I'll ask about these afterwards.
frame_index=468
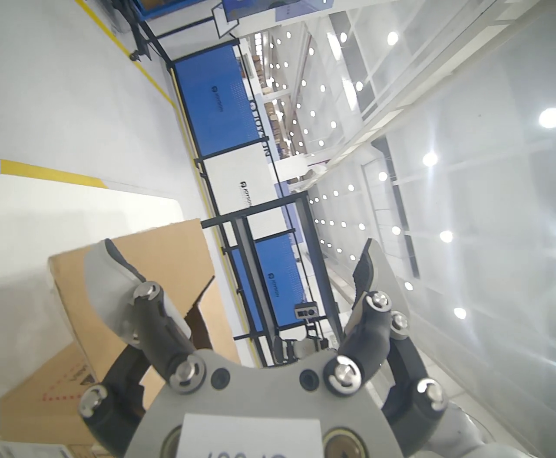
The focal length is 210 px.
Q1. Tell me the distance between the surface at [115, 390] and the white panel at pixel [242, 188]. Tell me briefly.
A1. That's roughly 3.1 m.

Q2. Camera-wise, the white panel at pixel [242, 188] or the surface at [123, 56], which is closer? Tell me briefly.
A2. The surface at [123, 56] is closer.

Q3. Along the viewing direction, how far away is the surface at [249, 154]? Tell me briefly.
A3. Its depth is about 3.0 m.

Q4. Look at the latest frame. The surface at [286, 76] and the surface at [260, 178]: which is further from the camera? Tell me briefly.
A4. Looks like the surface at [286, 76].

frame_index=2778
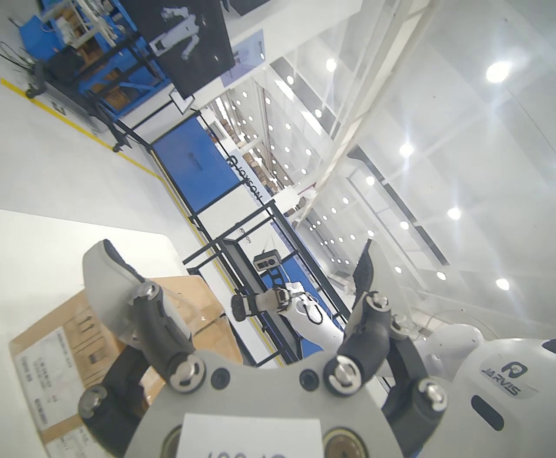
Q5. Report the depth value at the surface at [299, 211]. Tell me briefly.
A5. 6.5 m.

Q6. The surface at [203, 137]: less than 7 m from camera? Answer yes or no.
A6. yes

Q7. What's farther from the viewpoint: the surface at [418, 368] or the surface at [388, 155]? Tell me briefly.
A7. The surface at [388, 155] sits farther back.

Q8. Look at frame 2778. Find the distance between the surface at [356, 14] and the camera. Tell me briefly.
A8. Maybe 3.5 m.

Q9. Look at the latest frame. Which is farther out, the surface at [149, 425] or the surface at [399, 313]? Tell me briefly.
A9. The surface at [399, 313] is the farther one.

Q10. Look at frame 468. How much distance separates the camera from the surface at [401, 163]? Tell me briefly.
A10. The camera is 4.8 m from the surface at [401, 163].

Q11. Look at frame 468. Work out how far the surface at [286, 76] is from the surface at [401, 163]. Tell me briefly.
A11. Looks like 3.7 m.

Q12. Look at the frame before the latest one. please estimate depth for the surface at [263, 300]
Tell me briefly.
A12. About 1.1 m from the camera.

